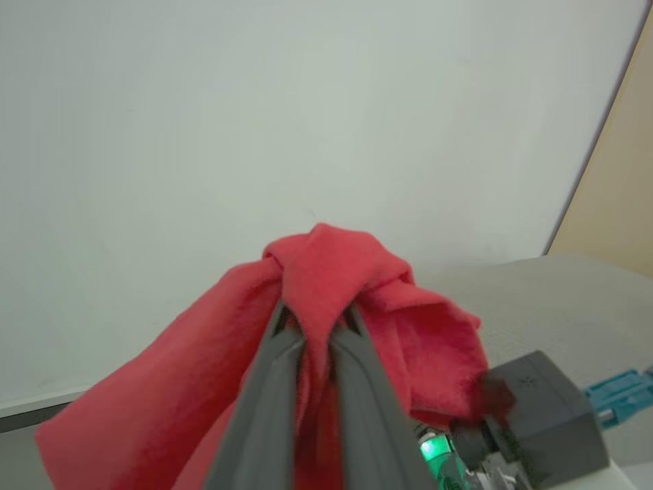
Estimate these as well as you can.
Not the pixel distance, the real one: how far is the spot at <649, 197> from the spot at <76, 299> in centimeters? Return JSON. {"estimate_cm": 163.7}
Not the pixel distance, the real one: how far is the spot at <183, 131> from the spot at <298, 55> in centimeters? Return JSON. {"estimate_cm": 26.4}
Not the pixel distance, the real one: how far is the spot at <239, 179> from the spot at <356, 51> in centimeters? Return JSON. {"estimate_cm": 36.1}
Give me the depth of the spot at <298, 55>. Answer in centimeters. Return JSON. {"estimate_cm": 64.0}
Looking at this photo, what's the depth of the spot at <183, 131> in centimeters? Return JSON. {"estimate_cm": 57.5}
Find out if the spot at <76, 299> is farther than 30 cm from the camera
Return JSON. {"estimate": true}
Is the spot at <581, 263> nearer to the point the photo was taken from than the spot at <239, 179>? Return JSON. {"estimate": false}
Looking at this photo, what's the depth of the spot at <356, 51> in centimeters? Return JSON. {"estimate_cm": 70.4}
